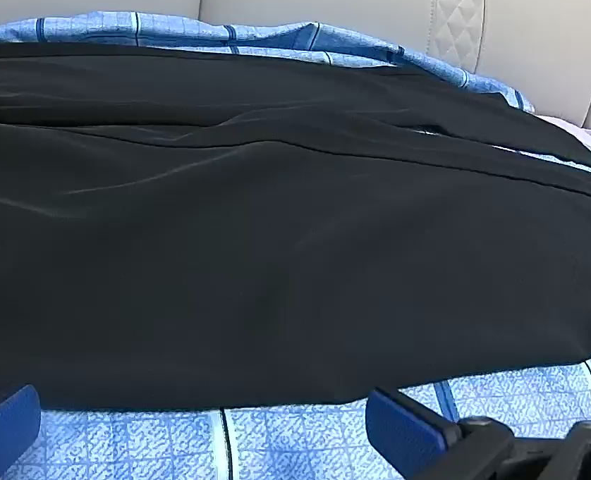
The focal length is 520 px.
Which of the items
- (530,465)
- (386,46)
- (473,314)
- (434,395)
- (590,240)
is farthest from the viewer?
(386,46)

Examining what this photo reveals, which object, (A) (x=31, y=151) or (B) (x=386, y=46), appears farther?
(B) (x=386, y=46)

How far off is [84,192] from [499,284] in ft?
0.794

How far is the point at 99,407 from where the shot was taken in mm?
189

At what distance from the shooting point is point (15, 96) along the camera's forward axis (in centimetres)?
31.6

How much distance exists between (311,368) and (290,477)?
52mm

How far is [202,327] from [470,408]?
0.430 feet

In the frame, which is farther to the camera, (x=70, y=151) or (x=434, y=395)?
(x=70, y=151)

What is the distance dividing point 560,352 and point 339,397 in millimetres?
139

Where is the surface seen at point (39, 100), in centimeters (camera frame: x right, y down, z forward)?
(-16.4, -9.4, 30.6)

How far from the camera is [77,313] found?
21.6 centimetres

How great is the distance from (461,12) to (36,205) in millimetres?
563

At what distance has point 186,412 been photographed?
19.9 cm

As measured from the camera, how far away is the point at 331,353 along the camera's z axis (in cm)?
23.3

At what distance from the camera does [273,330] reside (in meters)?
0.234

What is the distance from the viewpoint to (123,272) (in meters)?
0.235

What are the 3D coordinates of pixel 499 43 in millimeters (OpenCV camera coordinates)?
(277, -256, 624)

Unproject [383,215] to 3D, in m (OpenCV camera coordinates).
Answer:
(0.052, -0.015, 0.307)

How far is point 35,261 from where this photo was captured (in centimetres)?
22.4

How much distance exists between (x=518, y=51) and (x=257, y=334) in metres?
0.595

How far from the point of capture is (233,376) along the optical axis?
0.699 feet

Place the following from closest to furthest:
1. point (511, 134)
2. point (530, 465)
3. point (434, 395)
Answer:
point (530, 465) < point (434, 395) < point (511, 134)
